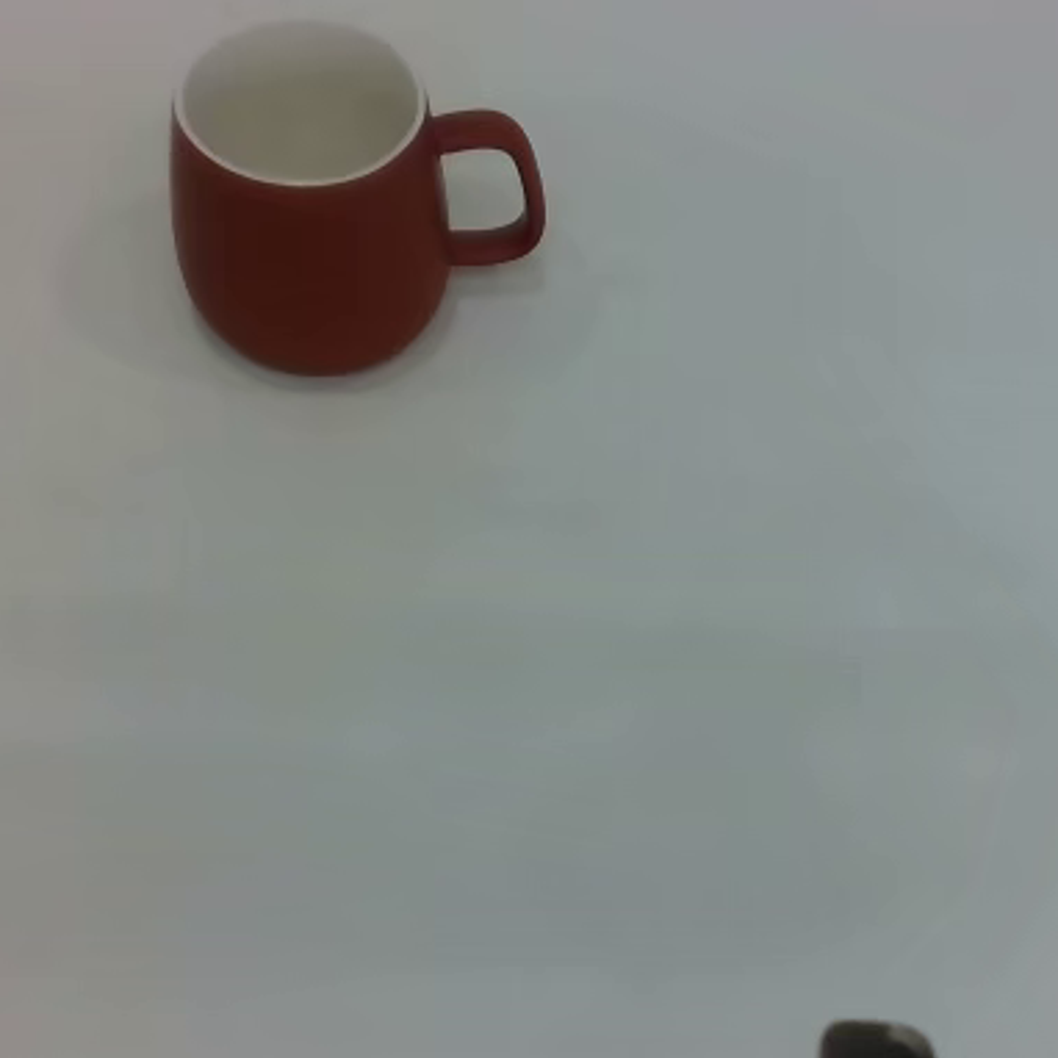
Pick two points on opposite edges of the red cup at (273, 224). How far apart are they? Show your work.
Actual size ≈ 10.2 cm
Opposite edges: (189, 289), (428, 105)
Size in pixels = √((428 − 189)² + (289 − 105)²) = 302 px
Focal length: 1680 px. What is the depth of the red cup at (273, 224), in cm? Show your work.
Distance = focal length × actual size / size in pixels = 1680 × 10.2 / 302 = 56.7 cm
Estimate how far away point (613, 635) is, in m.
0.533
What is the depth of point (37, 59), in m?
0.644
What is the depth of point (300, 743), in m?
0.508
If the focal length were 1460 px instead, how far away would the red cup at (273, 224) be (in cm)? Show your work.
Distance = focal length × actual size / size in pixels = 1460 × 10.2 / 302 = 49.3 cm
